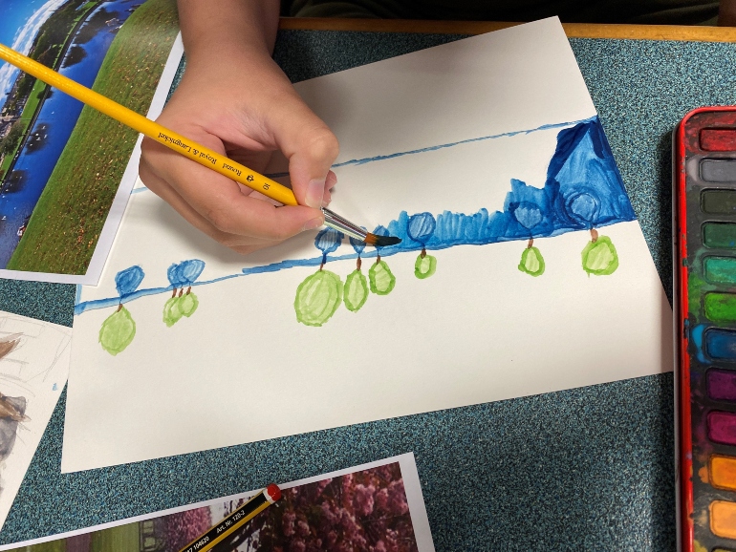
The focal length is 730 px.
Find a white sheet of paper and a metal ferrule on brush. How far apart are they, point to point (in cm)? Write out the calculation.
White sheet of paper: pixel (401, 325), depth ~ 35.8 cm
Metal ferrule on brush: pixel (343, 225), depth ~ 36.6 cm
Gap in the image plane ~ 5.7 cm
Depth gap = 36.6 - 35.8 = 0.8 cm
Straight-line distance = sqrt(gap in the image plane**2 + depth gap**2) = sqrt(5.7**2 + 0.8**2) = 5.8 cm
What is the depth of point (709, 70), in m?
0.383
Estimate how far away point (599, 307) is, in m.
0.344
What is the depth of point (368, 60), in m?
0.425
